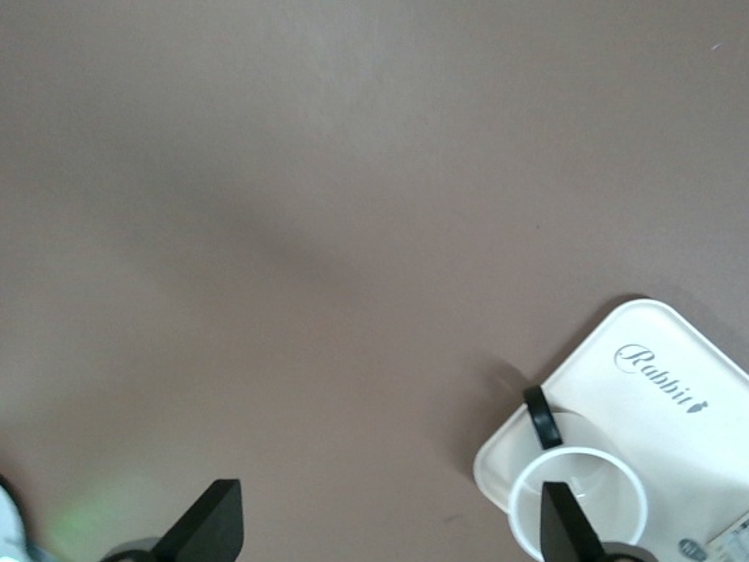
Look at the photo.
Forward gap along the gripper's axis between gripper tips and the black handle?
Answer:
19.8 centimetres
Tell me the gap between the fingertips and the cup.
Answer:
31.7 centimetres
From the wrist camera view, is the tray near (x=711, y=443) on the gripper's left side? Answer yes or no.
Answer:
No
So how far away from us is the tray in this picture?
Answer:
42.3 centimetres
Could you tell me how far to the left or right the black handle is from the fingers?
Answer:
9.8 centimetres to the right
